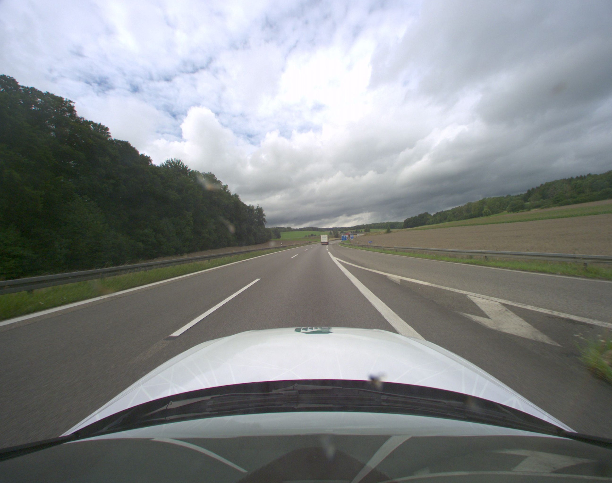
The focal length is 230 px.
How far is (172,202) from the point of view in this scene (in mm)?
66985

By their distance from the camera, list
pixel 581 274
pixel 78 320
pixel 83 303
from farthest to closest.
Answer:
pixel 581 274 > pixel 83 303 > pixel 78 320

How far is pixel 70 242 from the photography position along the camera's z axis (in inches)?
1505

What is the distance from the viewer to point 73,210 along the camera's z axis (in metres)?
42.6

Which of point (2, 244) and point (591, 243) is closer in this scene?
point (591, 243)

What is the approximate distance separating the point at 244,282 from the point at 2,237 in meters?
45.1

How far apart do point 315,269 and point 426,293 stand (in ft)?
21.4

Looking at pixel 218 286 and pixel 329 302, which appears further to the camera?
pixel 218 286

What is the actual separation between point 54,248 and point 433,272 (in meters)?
52.9

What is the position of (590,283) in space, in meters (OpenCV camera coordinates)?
(8.61, 1.32, 7.05)

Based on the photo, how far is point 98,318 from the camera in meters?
4.72

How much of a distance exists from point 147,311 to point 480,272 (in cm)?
1215

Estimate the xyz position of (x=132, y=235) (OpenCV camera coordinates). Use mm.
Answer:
(-43701, -1237, 56319)

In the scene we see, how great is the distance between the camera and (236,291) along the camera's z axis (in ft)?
23.6

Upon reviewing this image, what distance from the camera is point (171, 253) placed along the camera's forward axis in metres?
65.7

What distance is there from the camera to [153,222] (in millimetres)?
60872

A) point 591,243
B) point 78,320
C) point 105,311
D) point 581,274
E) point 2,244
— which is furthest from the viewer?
point 2,244

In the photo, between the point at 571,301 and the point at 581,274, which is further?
the point at 581,274

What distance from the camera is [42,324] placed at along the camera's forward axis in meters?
4.45

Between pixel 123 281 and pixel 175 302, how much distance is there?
11.8 ft

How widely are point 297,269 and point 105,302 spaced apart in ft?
26.2

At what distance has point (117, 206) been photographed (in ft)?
217

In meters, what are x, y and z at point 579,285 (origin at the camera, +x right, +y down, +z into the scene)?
(8.08, 1.33, 6.88)
